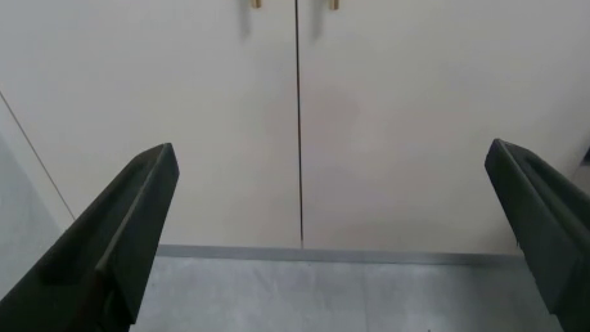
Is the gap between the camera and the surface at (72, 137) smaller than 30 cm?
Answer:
no
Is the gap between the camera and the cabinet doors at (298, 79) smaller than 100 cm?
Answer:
yes
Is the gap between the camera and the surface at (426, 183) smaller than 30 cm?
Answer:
no
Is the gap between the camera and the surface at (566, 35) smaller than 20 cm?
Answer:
no
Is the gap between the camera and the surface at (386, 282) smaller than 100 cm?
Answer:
yes
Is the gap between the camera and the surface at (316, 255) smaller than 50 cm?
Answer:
no
